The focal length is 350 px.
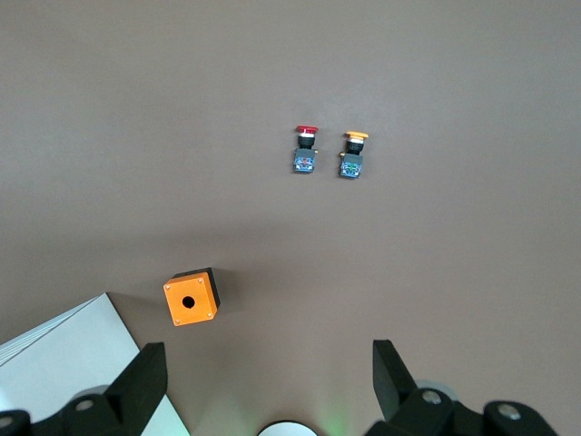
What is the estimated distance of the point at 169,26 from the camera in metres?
0.593

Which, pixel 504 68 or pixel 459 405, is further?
pixel 504 68

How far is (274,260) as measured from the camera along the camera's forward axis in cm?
65.9

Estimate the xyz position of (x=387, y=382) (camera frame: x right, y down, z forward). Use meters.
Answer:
(0.034, 0.059, 0.127)

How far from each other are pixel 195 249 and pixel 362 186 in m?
0.329

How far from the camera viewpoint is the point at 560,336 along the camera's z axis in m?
0.680

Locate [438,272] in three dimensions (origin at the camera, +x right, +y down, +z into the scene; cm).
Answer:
(27.6, 9.9, 66.1)

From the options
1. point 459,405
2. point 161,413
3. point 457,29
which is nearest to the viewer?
point 459,405

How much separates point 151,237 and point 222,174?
0.590 feet

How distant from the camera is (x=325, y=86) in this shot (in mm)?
607

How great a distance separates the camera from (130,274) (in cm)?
66.3

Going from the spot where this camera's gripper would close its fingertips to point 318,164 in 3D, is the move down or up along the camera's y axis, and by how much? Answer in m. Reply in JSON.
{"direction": "up", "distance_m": 0.157}

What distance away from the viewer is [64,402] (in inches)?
18.69

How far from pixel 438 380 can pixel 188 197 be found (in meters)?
0.604

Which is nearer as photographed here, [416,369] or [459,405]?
[459,405]

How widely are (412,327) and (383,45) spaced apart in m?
0.518

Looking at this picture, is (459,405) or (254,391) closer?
(459,405)

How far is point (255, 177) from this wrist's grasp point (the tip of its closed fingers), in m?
0.493

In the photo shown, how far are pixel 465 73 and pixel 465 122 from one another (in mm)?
83

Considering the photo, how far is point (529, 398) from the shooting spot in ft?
2.302

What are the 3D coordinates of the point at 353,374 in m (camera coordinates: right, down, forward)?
(0.121, 0.309, 0.696)

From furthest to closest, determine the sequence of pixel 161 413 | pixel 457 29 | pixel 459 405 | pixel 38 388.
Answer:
1. pixel 161 413
2. pixel 457 29
3. pixel 38 388
4. pixel 459 405

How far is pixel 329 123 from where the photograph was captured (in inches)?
24.32

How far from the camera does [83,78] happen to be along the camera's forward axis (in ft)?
1.996

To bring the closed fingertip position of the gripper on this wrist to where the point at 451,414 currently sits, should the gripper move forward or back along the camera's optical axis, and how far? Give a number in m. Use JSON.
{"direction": "back", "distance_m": 0.065}

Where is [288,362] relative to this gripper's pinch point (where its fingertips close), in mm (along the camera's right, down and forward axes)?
(2, 224, 529)

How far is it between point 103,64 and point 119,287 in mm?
405
